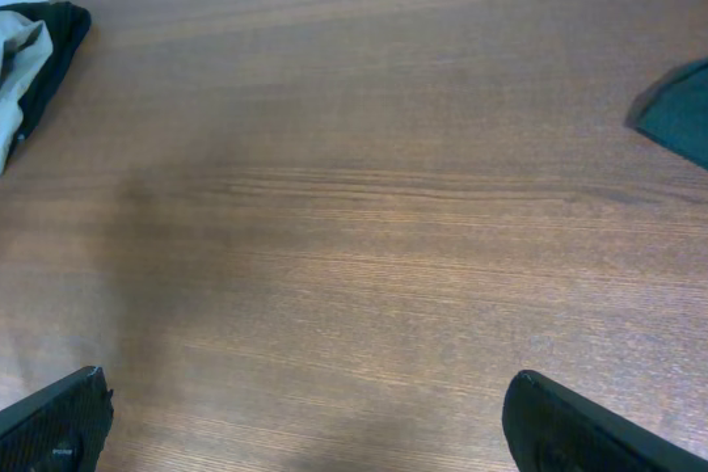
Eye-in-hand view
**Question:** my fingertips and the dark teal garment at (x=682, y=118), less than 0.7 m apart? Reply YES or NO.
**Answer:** YES

